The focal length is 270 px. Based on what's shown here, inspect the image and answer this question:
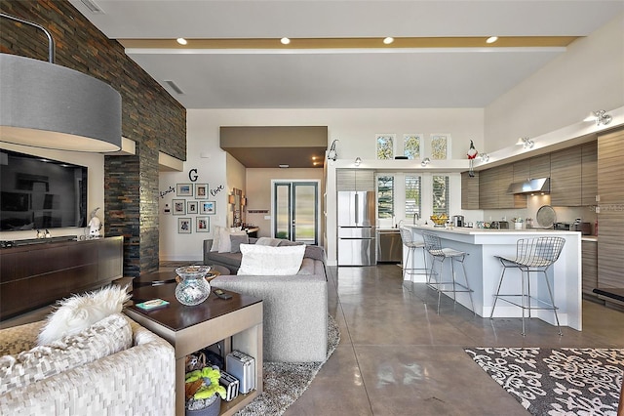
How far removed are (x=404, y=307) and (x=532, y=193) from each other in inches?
150

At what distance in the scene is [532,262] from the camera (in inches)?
111

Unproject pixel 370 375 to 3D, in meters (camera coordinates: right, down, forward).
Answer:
(0.44, 1.25, 2.03)

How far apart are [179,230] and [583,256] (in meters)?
7.65

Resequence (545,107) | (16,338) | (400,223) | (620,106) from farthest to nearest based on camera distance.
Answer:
(400,223) → (545,107) → (620,106) → (16,338)

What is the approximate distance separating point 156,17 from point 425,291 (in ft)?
17.2

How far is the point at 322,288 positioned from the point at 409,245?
8.88 ft

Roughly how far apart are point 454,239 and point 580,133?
2242 millimetres

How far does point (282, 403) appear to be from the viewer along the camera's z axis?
5.62ft

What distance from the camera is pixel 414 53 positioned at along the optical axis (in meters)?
4.26

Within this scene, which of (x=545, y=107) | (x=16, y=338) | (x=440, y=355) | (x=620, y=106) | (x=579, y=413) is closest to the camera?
(x=16, y=338)

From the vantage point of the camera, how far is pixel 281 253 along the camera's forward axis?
2.44 m

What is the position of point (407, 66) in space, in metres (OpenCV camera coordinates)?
(1.62, -2.40, 4.63)

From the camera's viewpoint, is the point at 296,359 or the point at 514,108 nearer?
the point at 296,359

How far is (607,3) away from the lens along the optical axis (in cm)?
317

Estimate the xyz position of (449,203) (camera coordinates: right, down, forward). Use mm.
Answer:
(3415, -109, 6719)

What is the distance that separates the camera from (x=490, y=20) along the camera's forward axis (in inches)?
136

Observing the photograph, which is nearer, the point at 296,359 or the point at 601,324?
the point at 296,359

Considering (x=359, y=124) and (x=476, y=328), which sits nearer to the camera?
(x=476, y=328)

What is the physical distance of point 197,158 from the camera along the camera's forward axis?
6.68 m

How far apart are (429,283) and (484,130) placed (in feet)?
14.3

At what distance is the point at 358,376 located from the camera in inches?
79.3

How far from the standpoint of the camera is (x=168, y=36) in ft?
12.4
